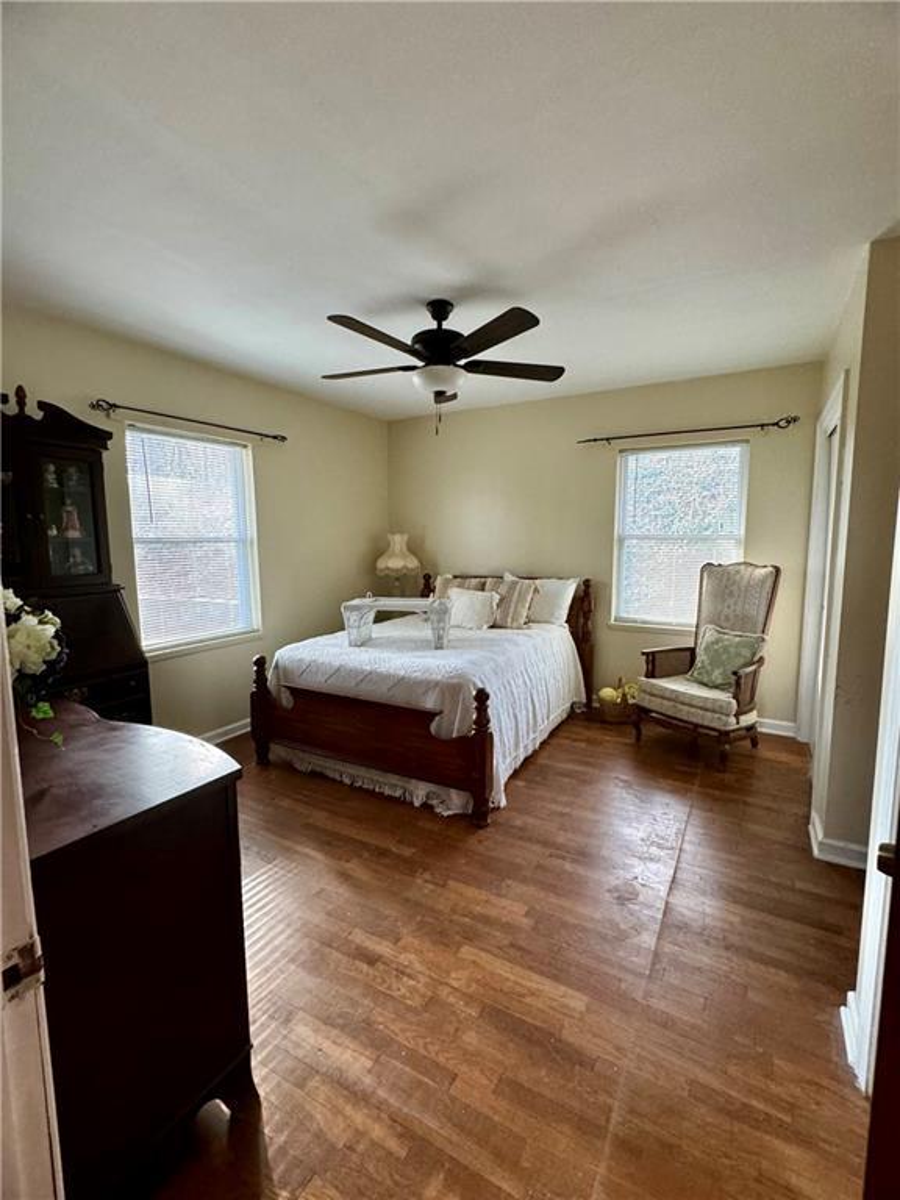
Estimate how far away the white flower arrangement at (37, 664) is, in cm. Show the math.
Opposite edges: (18, 597), (36, 738)
Physical span ≈ 34.1 cm
Apparent span = √((36 − 18)² + (738 − 597)²) = 142 px
Focal length ≈ 520 px
Depth = focal length × physical span / apparent span = 520 × 34.1 / 142 = 124.9 cm
